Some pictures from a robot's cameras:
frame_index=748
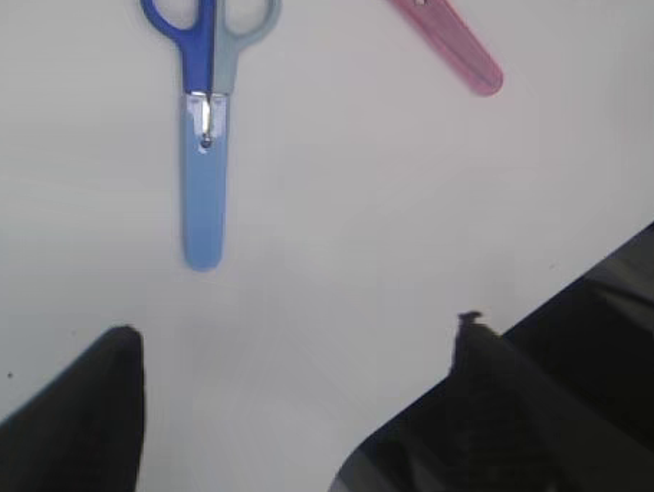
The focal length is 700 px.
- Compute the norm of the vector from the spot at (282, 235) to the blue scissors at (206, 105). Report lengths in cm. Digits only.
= 5.9
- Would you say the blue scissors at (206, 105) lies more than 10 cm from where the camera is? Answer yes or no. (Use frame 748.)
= yes
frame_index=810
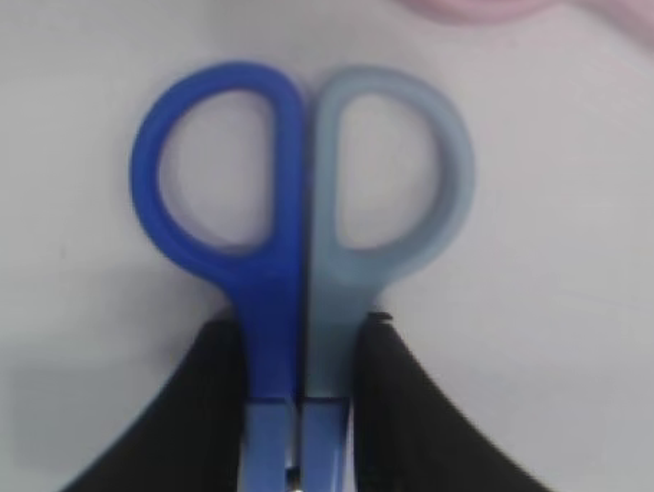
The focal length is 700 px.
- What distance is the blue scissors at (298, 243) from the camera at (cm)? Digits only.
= 10.7
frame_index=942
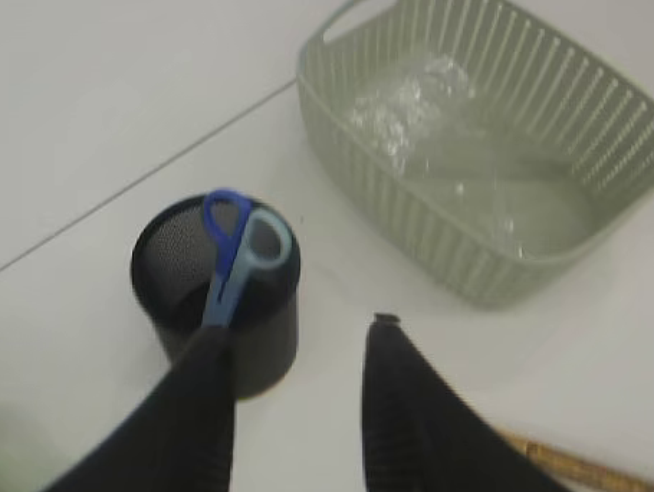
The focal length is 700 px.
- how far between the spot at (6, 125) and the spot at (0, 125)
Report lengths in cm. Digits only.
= 0.4
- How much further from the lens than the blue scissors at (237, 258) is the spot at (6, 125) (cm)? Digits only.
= 14.9
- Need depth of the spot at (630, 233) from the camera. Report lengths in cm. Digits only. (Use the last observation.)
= 47.3
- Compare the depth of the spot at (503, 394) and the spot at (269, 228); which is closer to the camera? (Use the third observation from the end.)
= spot at (503, 394)
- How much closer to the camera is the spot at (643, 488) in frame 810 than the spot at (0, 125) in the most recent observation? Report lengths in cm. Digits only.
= 36.5
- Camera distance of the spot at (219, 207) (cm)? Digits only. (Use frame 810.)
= 10.8
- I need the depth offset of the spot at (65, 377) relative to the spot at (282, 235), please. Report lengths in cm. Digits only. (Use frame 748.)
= -18.4
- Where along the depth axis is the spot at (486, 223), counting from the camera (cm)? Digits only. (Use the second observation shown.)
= 11.6
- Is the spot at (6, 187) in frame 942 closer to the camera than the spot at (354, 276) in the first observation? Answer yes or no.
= no
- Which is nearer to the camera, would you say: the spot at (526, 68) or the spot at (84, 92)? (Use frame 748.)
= spot at (84, 92)
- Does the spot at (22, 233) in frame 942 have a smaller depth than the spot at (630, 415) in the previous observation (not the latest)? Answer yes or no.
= no
